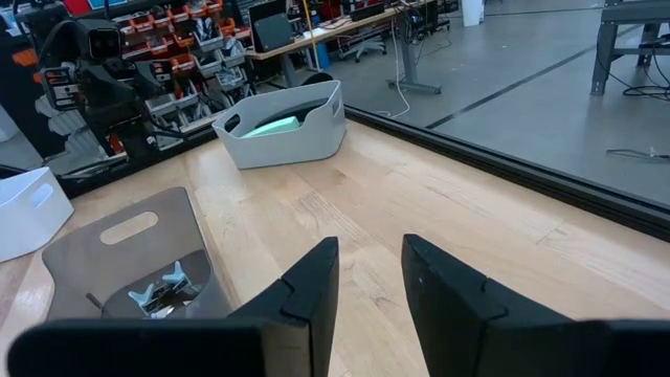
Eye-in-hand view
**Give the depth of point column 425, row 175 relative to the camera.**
0.414 meters

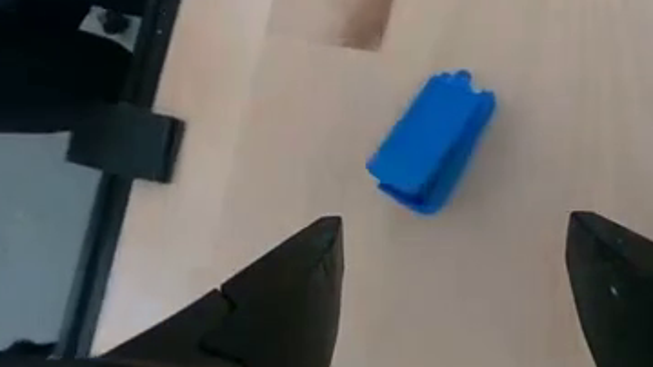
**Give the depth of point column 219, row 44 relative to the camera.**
0.224 meters

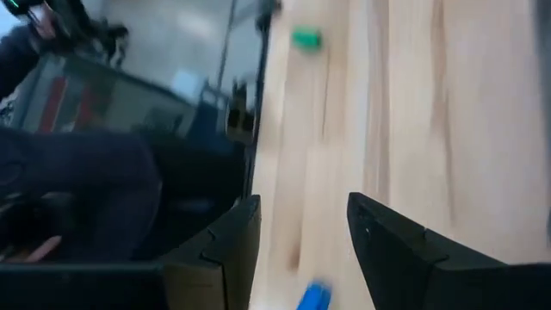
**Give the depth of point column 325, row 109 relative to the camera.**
0.306 meters

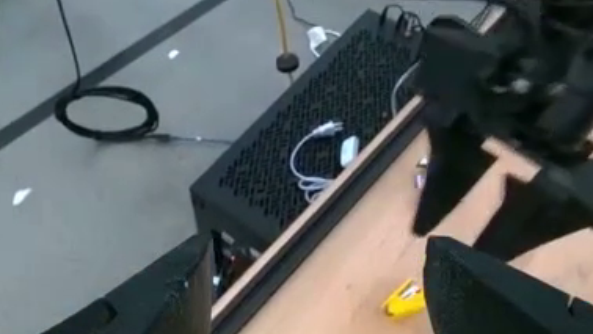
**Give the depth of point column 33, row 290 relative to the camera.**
1.258 meters

